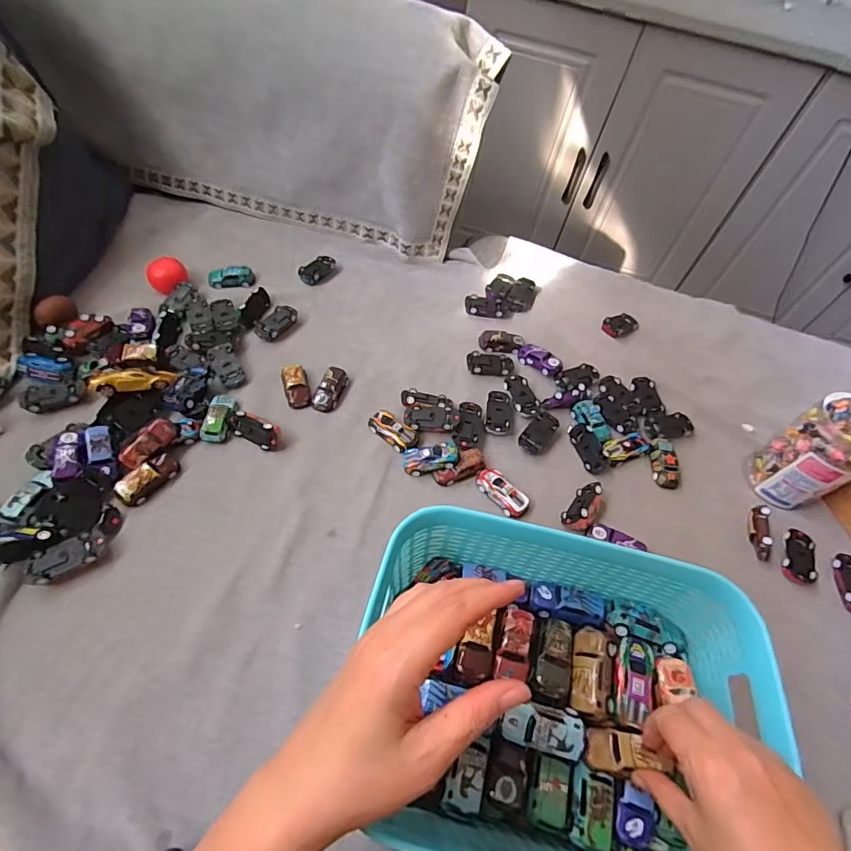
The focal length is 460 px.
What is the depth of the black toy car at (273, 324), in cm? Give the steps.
Edge pixels: (260, 338), (294, 308)
True size ≈ 6.3 cm
Size in pixels = √((294 - 260)² + (338 - 308)²) = 45 px
Depth = focal length × true size / size in pixels = 460 × 6.3 / 45 = 64.4 cm
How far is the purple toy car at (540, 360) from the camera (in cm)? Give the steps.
Edge pixels: (519, 349), (561, 371)
True size ≈ 6.6 cm
Size in pixels = √((561 - 519)² + (371 - 349)²) = 47 px
Depth = focal length × true size / size in pixels = 460 × 6.6 / 47 = 64.6 cm
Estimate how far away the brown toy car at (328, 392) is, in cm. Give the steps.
Edge pixels: (341, 368), (318, 411)
True size ≈ 6.1 cm
Size in pixels = √((341 - 318)² + (411 - 368)²) = 49 px
Depth = focal length × true size / size in pixels = 460 × 6.1 / 49 = 57.3 cm
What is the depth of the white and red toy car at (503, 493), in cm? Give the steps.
Edge pixels: (479, 472), (525, 513)
True size ≈ 7.0 cm
Size in pixels = √((525 - 479)² + (513 - 472)²) = 62 px
Depth = focal length × true size / size in pixels = 460 × 7.0 / 62 = 51.9 cm
